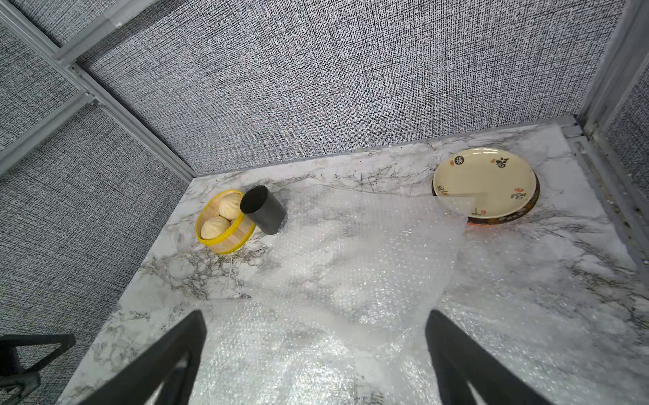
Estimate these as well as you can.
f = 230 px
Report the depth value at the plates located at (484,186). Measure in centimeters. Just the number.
43.7
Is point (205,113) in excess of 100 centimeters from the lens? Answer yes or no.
no
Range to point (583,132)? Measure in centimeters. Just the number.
44.1
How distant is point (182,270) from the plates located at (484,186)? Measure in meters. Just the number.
0.775
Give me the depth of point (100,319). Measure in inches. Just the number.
26.9
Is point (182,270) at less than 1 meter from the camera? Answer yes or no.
yes
